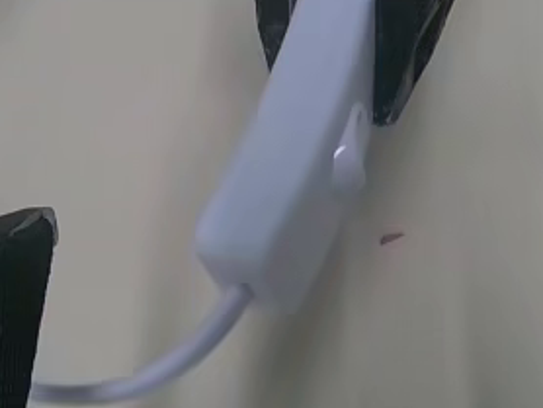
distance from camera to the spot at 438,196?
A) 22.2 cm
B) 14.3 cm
A)
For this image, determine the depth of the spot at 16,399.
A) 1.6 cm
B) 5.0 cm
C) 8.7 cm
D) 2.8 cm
C)
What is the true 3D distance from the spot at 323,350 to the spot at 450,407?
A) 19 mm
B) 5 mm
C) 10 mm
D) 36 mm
D)
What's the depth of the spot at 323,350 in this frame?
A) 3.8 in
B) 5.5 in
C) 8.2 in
C)
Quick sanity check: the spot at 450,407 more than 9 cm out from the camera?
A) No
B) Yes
B)
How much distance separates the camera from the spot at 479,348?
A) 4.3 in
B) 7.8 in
B)
